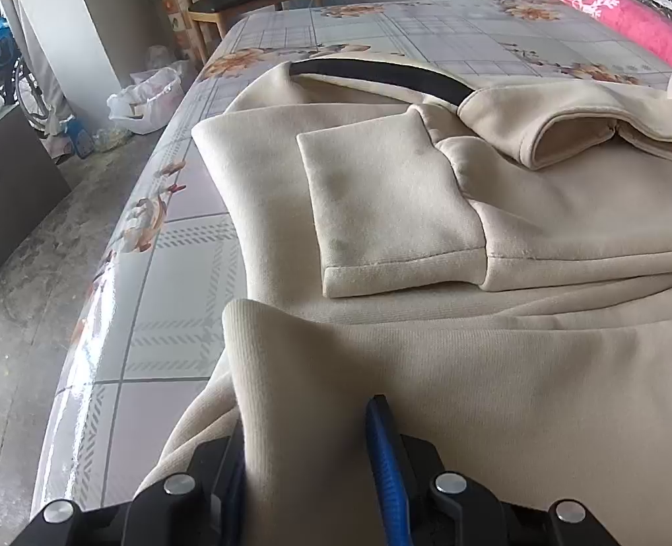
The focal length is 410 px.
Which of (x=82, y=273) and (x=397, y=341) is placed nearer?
(x=397, y=341)

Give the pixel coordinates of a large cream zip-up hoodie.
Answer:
(541,365)

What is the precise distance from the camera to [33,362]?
2.488 feet

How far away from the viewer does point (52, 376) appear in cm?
73.0

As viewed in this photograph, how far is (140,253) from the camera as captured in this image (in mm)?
200

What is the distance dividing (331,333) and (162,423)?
2.99 inches

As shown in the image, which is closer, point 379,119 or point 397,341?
point 397,341

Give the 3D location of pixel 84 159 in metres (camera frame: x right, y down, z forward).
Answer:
(-0.983, -0.476, 1.346)

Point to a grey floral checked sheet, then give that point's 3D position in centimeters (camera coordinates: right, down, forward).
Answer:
(178, 259), at (-7.9, -0.8, 19.3)

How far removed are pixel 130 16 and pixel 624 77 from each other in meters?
1.768

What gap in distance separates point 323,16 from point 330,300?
0.518 meters

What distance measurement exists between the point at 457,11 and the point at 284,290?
0.543 metres

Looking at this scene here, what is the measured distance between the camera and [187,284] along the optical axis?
7.14 inches

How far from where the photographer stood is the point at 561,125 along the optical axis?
18.9cm

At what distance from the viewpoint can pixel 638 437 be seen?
0.338 ft

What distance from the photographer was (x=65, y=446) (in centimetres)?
13.3

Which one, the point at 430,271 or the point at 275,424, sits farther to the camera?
the point at 430,271

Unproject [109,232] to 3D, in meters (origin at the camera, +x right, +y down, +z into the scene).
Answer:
(-0.634, -0.128, 1.017)

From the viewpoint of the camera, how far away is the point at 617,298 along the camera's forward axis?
0.134 meters
